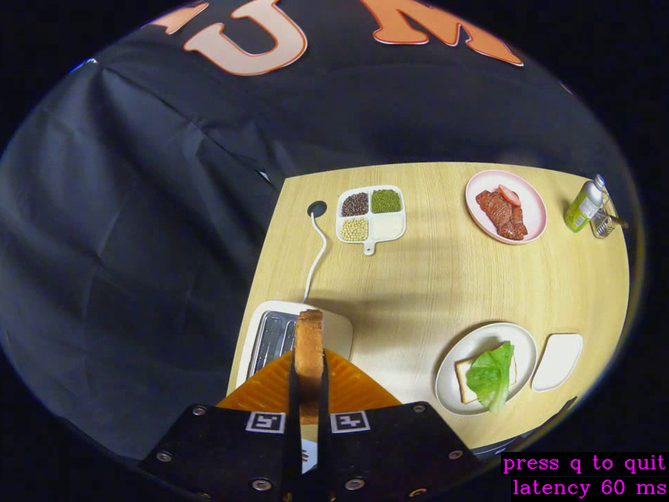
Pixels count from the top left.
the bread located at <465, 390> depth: 27.0 centimetres
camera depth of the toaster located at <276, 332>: 29.1 centimetres
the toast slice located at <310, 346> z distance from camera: 11.6 centimetres
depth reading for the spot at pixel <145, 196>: 56.2 centimetres
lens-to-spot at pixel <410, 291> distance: 40.7 centimetres
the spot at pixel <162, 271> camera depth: 60.3 centimetres
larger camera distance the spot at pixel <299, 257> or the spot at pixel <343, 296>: The spot at pixel <299, 257>
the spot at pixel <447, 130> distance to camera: 47.2 centimetres
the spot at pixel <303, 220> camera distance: 57.9 centimetres
